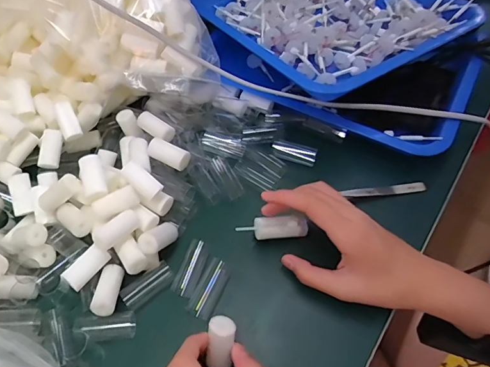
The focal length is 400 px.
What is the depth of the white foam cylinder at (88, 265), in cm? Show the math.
Edge pixels: (107, 251), (70, 287)
Actual size ≈ 4.6 cm
Size in the image = √((107 − 70)² + (287 − 251)²) = 52 px
Distance = focal length × actual size / size in the image = 400 × 4.6 / 52 = 35.4 cm
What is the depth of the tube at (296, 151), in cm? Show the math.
Edge pixels: (270, 147), (316, 159)
Actual size ≈ 5.3 cm
Size in the image = √((316 − 270)² + (159 − 147)²) = 48 px
Distance = focal length × actual size / size in the image = 400 × 5.3 / 48 = 44.2 cm
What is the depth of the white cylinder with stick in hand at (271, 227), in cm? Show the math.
Edge pixels: (235, 230), (308, 225)
Actual size ≈ 7.0 cm
Size in the image = √((308 − 235)² + (230 − 225)²) = 73 px
Distance = focal length × actual size / size in the image = 400 × 7.0 / 73 = 38.4 cm
